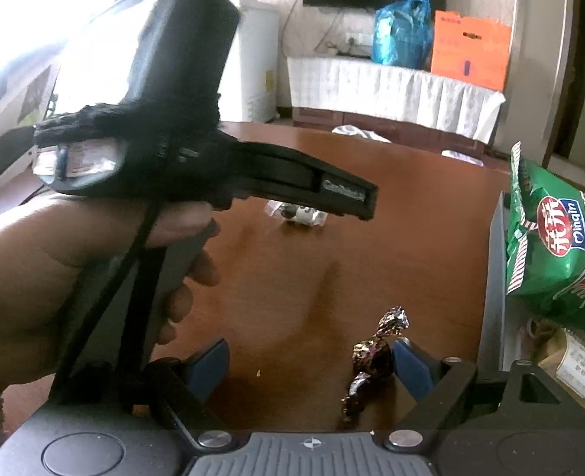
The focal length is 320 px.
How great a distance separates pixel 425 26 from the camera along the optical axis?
1344mm

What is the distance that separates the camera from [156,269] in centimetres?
12.2

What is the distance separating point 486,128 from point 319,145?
144.1cm

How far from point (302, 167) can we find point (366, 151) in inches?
12.76

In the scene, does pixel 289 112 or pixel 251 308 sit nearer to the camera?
pixel 251 308

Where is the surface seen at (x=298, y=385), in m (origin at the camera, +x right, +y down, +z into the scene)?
(0.002, 0.077, 0.158)

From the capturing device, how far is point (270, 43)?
1834 millimetres

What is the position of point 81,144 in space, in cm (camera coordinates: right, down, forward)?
(-7.1, -3.3, 8.9)

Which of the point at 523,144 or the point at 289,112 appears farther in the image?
the point at 289,112

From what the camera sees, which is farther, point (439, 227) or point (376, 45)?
point (376, 45)

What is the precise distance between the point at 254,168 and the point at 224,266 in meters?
0.125

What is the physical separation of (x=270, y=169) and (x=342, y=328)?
0.358 feet

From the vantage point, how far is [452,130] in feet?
5.014

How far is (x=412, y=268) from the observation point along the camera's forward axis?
9.19 inches

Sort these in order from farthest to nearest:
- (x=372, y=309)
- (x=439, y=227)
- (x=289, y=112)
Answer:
(x=289, y=112), (x=439, y=227), (x=372, y=309)

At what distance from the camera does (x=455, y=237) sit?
0.267m

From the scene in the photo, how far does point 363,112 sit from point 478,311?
1701 mm

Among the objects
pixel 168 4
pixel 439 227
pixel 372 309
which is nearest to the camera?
pixel 168 4

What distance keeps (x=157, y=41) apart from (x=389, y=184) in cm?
29.9

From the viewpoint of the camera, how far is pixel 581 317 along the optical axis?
0.146m

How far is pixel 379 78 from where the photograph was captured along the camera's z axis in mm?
1546

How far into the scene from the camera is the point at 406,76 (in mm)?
1481

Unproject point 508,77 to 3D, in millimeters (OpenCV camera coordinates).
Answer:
(1291, -1029, 1494)
